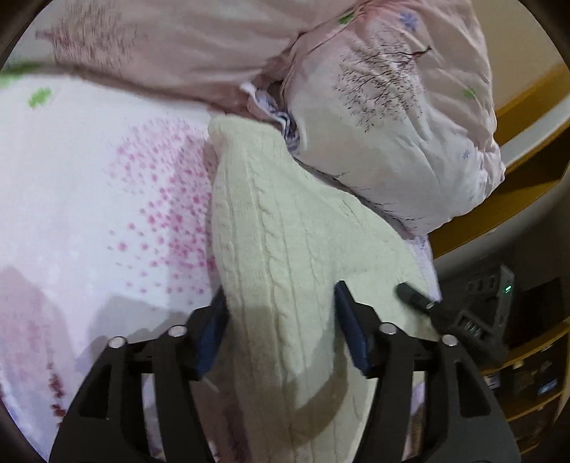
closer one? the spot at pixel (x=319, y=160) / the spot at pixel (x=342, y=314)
the spot at pixel (x=342, y=314)
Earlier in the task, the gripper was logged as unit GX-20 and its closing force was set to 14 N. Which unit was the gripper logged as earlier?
GX-20
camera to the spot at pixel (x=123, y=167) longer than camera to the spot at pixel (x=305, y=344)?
yes
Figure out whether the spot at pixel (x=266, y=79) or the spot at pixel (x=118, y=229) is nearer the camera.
the spot at pixel (x=118, y=229)
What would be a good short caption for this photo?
Robot gripper handling fabric on floral bedding
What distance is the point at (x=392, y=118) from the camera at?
about 19.9 cm
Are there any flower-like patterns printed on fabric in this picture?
Yes, there are.
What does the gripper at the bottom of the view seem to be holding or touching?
It seems to be holding a pale, cream-coloured piece of fabric between its black fingers.
